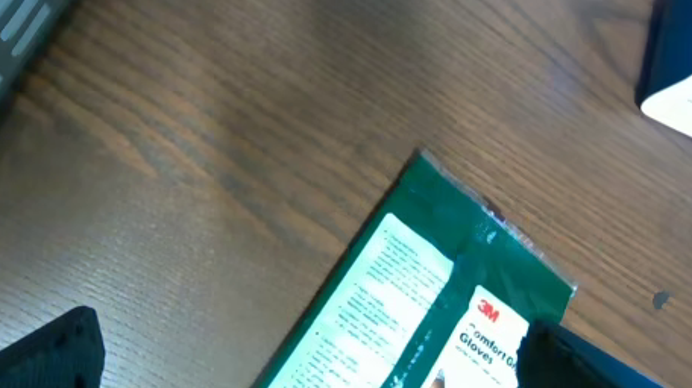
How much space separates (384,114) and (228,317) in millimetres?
150

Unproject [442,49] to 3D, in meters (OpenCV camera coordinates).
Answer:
(0.062, -0.095, 0.323)

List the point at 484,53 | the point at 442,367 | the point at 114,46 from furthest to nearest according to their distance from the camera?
the point at 484,53, the point at 442,367, the point at 114,46

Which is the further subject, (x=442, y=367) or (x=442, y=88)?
(x=442, y=88)

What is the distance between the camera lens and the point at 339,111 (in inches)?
11.66

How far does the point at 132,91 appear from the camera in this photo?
0.26 metres

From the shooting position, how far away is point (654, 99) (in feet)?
1.16

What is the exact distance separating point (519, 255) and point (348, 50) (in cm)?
16.7

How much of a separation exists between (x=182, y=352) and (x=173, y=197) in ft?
0.27

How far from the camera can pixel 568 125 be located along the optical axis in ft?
1.15

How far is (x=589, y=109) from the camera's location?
1.170 ft

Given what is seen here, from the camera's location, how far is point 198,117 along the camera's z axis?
0.882 ft

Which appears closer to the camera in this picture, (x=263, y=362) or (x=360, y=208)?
(x=263, y=362)

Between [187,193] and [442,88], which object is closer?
[187,193]

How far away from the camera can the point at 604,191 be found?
35.4cm

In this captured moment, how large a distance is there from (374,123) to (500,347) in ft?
0.50

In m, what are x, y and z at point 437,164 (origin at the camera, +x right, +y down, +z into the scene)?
(0.057, -0.019, 0.313)

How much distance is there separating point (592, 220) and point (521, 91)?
10.1cm

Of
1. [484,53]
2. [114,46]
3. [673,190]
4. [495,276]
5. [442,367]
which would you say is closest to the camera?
[114,46]

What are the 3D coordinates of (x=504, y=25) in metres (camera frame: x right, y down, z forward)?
(0.108, -0.117, 0.340)

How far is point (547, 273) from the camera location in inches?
12.79

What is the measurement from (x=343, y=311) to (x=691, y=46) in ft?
0.96

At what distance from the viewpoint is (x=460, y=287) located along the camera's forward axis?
29.6 cm
